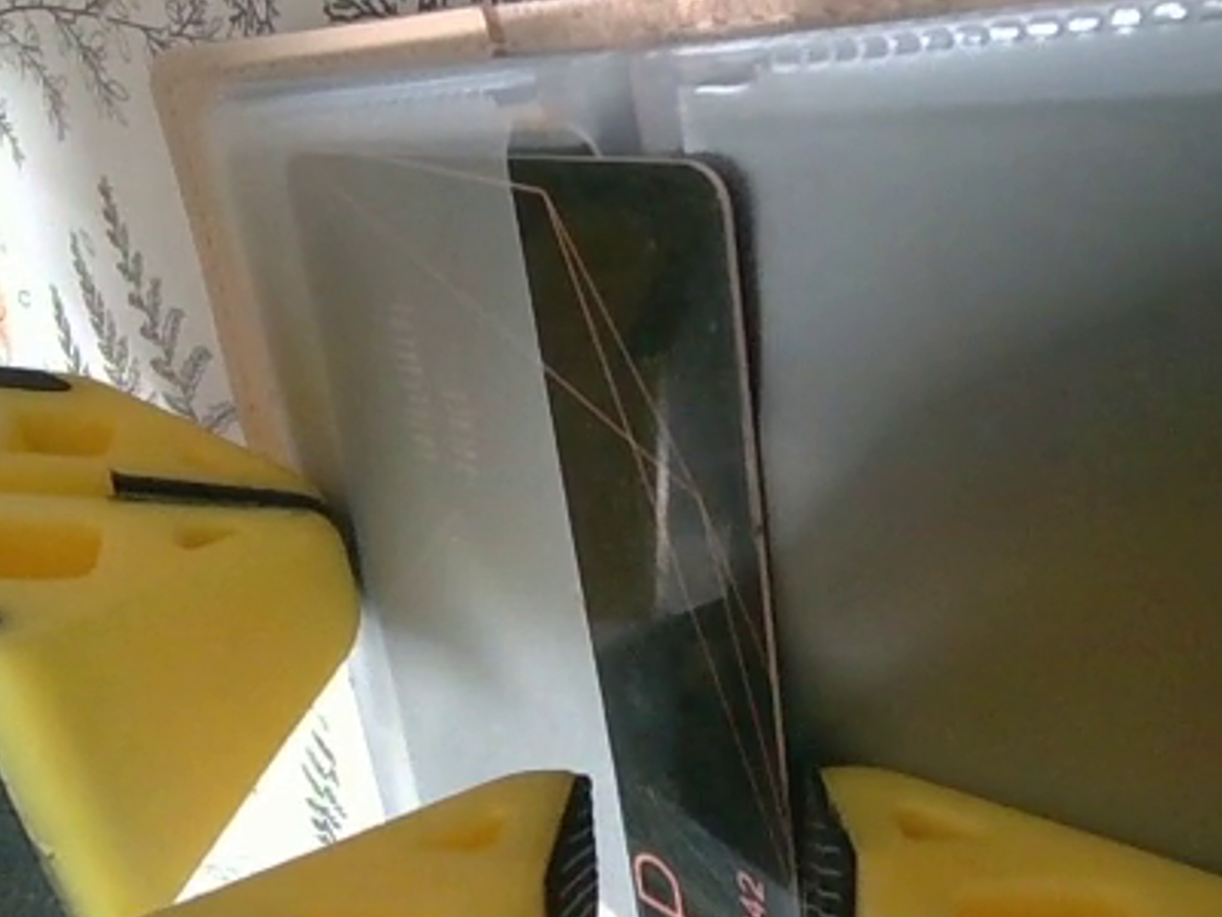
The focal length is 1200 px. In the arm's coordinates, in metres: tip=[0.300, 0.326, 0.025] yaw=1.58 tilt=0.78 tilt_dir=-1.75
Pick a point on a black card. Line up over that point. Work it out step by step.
Black card: at (661, 551)
Going straight down, the gripper lands at: (716, 811)
Error right in the picture: about -0.005 m
Error up in the picture: about 0.022 m
Picture right, in the arm's axes = (cos(yaw), sin(yaw)) = (cos(1.58), sin(1.58)) = (-0.009, 1.000)
Picture up, in the arm's axes = (-sin(yaw), cos(yaw)) = (-1.000, -0.009)
Move = error right * picture right + error up * picture up = -0.005 * (-0.009, 1.000) + 0.022 * (-1.000, -0.009) = (-0.022, -0.005) m
Target = tip + move = (0.300, 0.326) + (-0.022, -0.005) = (0.278, 0.321) m
Distance to move = sqrt((-0.022)^2 + (-0.005)^2) = 0.023 m
Lined up to begin with (within 0.02 m)? 0.023 >= 0.02, so no
